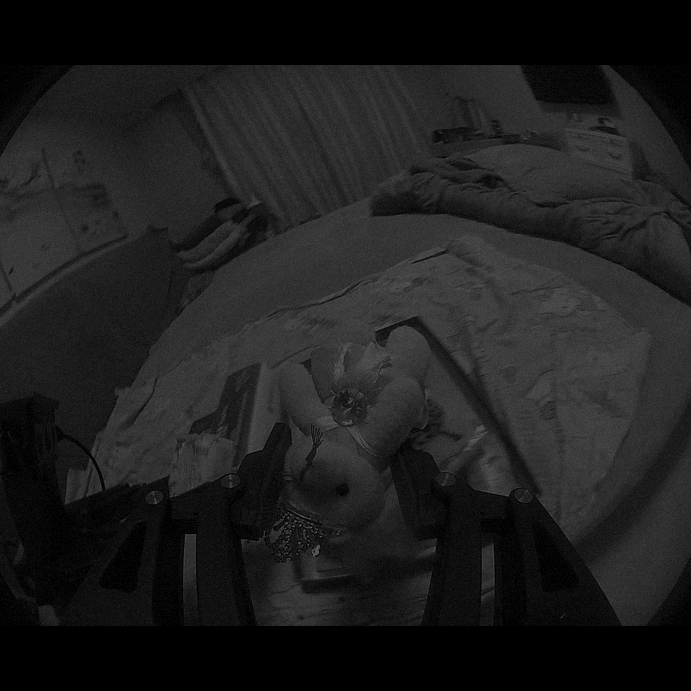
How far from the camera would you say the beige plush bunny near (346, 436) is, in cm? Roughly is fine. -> 10 centimetres
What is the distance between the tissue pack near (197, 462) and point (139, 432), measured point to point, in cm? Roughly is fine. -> 55 centimetres
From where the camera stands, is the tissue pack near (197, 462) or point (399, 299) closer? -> the tissue pack near (197, 462)
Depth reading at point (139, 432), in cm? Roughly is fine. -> 52 centimetres
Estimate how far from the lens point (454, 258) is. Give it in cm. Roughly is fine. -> 54 centimetres
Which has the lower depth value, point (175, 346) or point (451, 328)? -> point (451, 328)
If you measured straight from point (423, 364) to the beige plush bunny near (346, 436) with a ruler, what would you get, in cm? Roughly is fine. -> 5 centimetres
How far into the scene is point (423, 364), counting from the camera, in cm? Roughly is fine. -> 11 centimetres
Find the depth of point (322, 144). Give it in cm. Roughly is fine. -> 207 centimetres
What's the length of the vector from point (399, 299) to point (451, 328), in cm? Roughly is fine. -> 15 centimetres
